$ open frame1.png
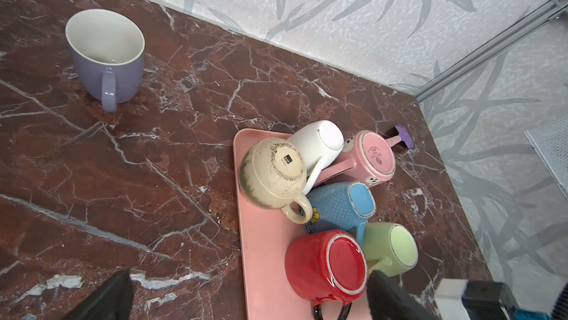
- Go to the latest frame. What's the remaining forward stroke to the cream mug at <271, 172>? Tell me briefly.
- About 21.0 centimeters, forward only.
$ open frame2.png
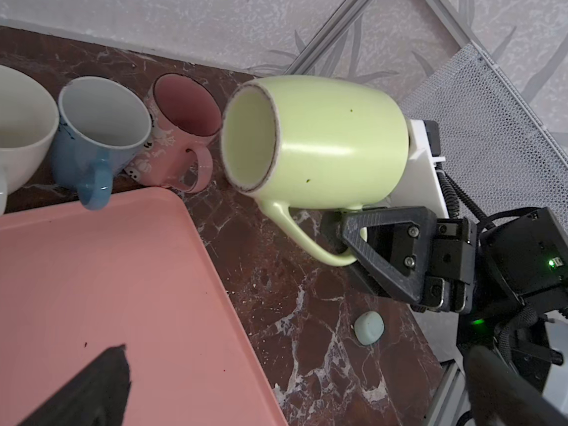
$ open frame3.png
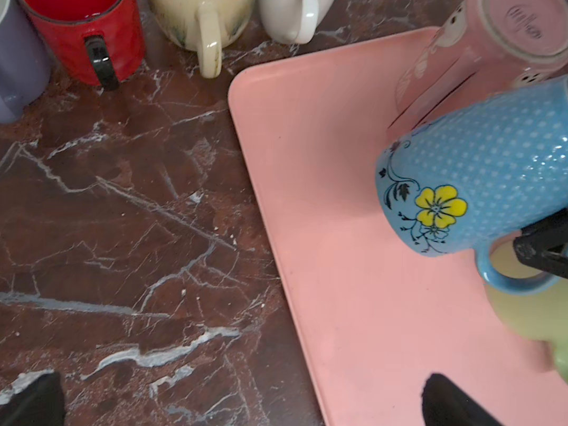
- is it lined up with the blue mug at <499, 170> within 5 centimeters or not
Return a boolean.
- false
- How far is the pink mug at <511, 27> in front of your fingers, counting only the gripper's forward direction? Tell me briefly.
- Approx. 22.4 centimeters.
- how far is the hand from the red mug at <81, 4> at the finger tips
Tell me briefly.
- Roughly 36.5 centimeters.
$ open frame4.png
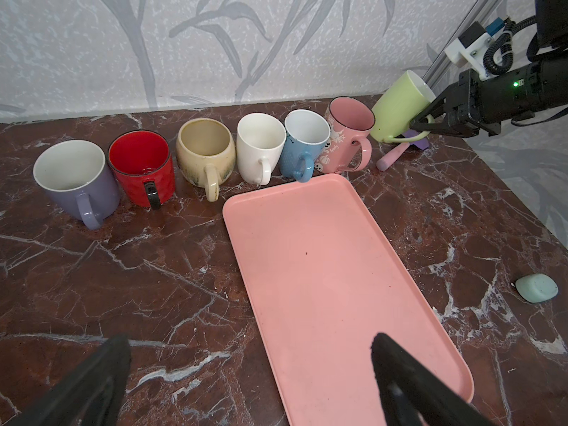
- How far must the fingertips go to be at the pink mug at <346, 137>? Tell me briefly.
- About 40.1 centimeters from the pink mug at <346, 137>.
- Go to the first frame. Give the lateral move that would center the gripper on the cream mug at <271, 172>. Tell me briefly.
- Best guess: 3.0 centimeters right.
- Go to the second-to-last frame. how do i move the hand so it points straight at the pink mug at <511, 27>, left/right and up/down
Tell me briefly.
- Translate 20.0 centimeters right and 7.3 centimeters up.
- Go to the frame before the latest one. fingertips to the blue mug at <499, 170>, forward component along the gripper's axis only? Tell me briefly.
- Approx. 10.9 centimeters.
